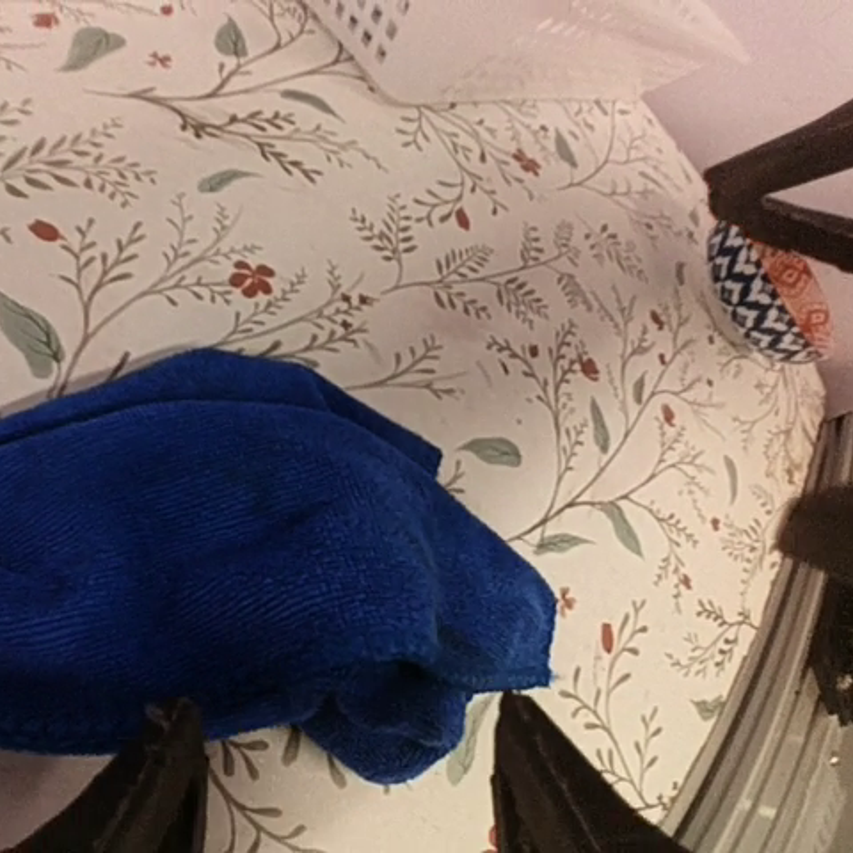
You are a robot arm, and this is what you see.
Taking the towel near [207, 528] as reference, the white basket near [429, 52] appears on the right side in the photo.
the white basket near [429, 52] is the destination; in depth from the camera, the towel near [207, 528] goes farther
The white basket near [429, 52] is the target; the vertical direction the towel near [207, 528] needs to travel in the image is up.
